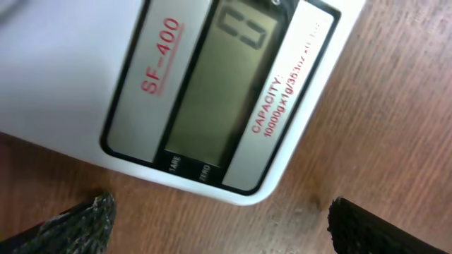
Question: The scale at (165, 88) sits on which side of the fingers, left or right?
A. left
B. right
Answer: A.

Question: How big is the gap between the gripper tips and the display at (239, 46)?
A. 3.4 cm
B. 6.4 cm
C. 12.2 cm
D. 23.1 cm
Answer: B.

